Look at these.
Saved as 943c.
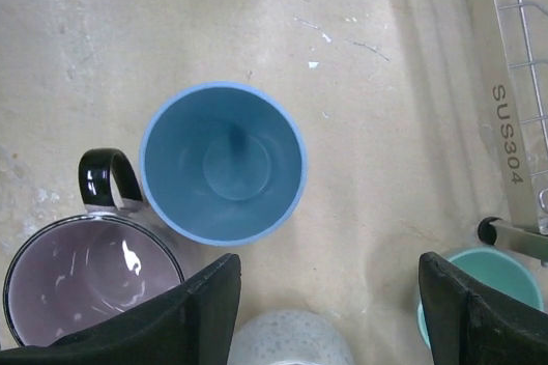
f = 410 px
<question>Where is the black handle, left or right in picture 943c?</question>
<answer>left</answer>
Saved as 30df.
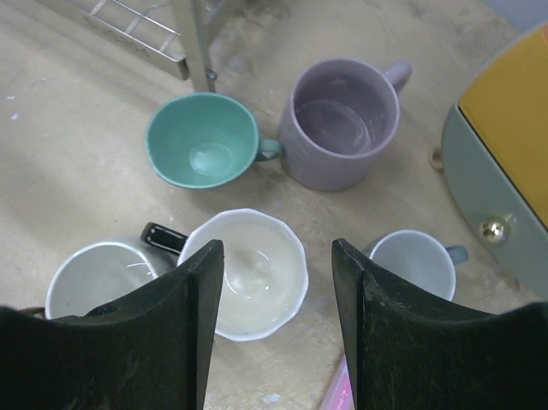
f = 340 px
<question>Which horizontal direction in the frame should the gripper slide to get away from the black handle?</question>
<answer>right</answer>
